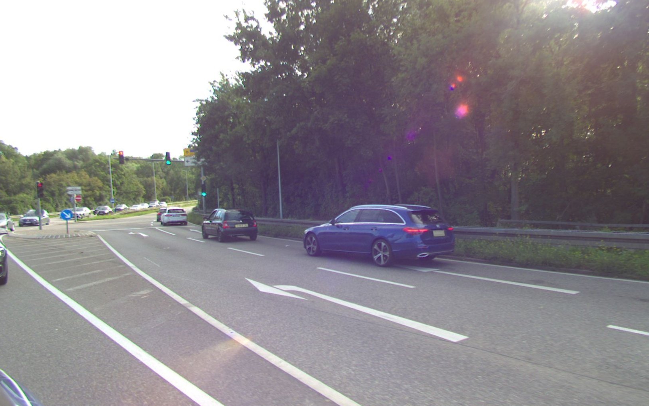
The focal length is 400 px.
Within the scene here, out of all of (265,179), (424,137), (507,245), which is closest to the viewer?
(507,245)

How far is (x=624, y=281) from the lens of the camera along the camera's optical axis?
714cm

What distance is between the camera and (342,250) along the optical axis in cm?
1049

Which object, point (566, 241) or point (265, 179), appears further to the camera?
point (265, 179)

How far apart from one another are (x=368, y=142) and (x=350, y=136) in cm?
306

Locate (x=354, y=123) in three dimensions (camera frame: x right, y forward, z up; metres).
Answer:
(1.23, 15.92, 3.08)

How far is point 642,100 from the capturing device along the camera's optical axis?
36.6ft

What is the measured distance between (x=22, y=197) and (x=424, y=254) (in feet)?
276

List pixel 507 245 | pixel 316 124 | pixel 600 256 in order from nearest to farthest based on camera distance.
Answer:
1. pixel 600 256
2. pixel 507 245
3. pixel 316 124

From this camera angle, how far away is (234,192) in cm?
4379

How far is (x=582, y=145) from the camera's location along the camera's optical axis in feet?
43.4

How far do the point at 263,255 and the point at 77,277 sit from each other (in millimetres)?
4842

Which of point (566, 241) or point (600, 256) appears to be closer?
point (600, 256)

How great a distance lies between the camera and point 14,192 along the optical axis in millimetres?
73795

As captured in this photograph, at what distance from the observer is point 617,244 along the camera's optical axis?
789 centimetres

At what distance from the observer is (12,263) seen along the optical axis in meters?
12.0

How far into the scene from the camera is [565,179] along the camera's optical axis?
1432 cm

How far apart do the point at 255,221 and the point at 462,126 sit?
33.4 feet

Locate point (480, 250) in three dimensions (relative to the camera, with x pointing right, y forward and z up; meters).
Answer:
(4.00, 10.03, -1.16)

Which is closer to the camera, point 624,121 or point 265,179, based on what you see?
point 624,121

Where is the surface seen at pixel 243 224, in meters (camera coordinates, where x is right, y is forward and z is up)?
(-3.27, 16.28, -0.82)

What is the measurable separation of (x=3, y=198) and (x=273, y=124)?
7288 centimetres

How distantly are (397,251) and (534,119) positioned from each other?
7305mm
